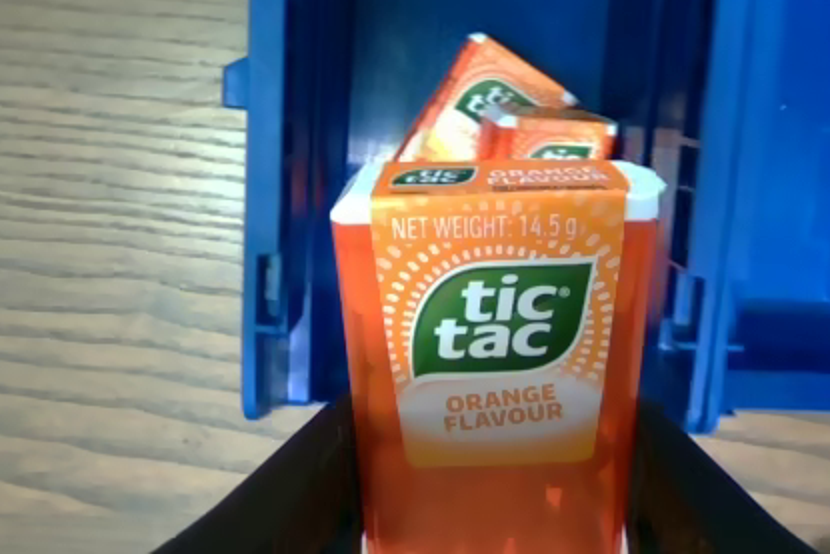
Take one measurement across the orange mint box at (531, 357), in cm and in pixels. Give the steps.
True size ~ 3.5 cm
Opposite edges: (349, 357), (639, 357)
Apparent size = 639 - 349 = 290 px
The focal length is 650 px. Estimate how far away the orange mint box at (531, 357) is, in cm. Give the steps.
Distance = focal length * true size / apparent size = 650 * 3.5 / 290 = 7.8 cm
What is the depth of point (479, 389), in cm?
7.8
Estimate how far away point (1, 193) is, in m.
0.20
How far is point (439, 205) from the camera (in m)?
0.07
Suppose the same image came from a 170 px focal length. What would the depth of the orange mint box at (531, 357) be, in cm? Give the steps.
Distance = focal length * true size / apparent size = 170 * 3.5 / 290 = 2.1 cm
